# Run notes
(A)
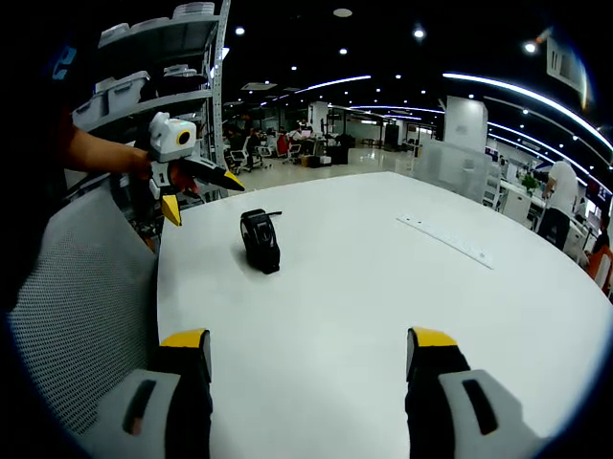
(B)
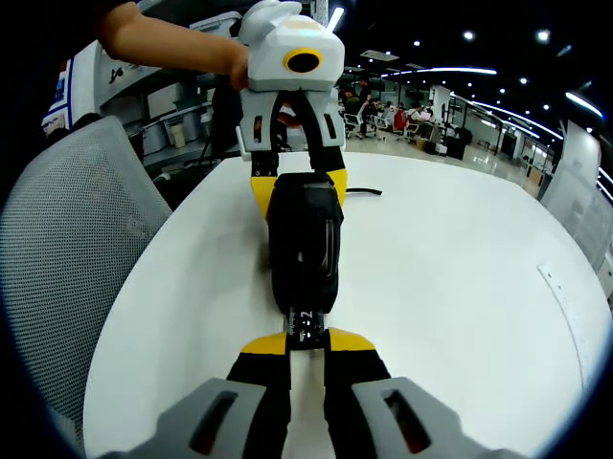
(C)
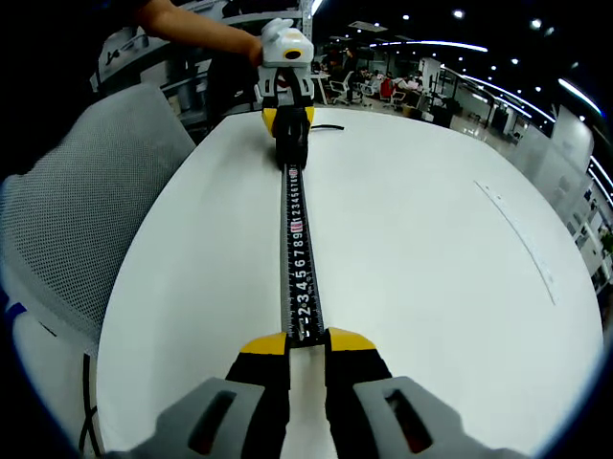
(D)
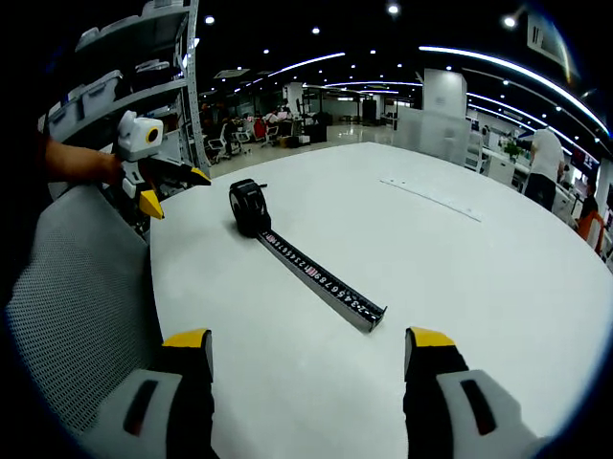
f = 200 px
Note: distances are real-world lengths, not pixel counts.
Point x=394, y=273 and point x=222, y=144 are 4404 mm apart.
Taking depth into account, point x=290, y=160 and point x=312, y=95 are 5842 mm apart.
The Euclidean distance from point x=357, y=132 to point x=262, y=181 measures 5260 mm.
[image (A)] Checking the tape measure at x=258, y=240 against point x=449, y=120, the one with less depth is the tape measure at x=258, y=240.
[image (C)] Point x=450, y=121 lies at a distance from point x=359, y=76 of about 2330 mm.
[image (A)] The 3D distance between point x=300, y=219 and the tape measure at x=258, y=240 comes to 206 mm.
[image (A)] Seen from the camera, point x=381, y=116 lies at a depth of 5029 mm.
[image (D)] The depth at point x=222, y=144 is 3659 mm.
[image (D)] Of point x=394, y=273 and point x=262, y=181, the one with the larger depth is point x=262, y=181.
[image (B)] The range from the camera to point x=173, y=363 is 101 mm.
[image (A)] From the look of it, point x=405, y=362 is 183 mm from the camera.
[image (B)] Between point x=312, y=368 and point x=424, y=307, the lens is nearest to point x=312, y=368.
